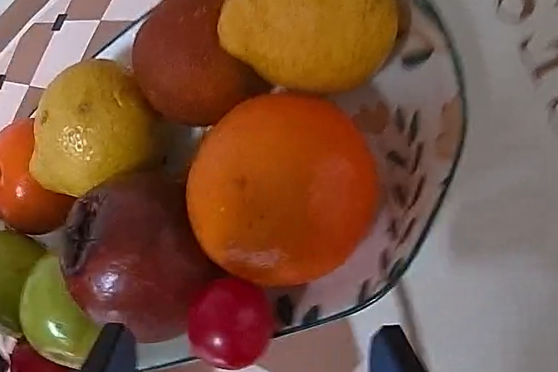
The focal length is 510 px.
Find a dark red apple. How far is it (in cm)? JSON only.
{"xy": [136, 267], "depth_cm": 17.2}
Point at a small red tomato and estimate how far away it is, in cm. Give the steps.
Location: (233, 323)
Opposite edges: (210, 364), (251, 282)
Size in the image = √((251 - 210)² + (364 - 282)²) = 92 px
True size ≈ 3.1 cm
Distance from the camera = focal length × true size / size in the image = 510 × 3.1 / 92 = 17.2 cm
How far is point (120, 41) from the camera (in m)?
0.246
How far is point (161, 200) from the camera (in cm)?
18.0
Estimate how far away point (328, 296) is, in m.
0.174
